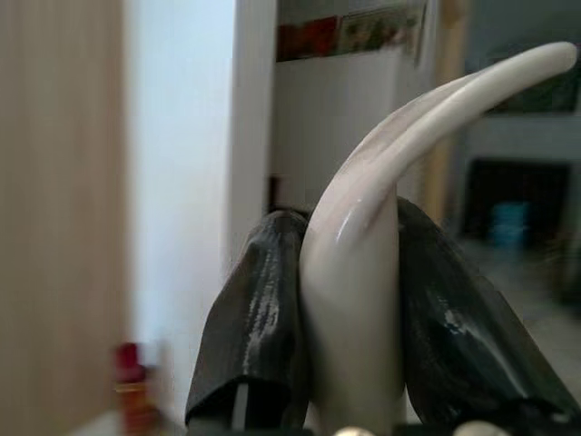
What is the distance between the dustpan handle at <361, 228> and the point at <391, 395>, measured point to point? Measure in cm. 3.2cm.
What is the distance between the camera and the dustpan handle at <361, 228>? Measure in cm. 6.2cm.
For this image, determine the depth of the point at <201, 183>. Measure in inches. 34.7in.
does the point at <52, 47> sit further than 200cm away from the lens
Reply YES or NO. NO.
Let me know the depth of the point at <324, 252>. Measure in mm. 64mm.
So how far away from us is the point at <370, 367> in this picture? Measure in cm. 6.5cm.
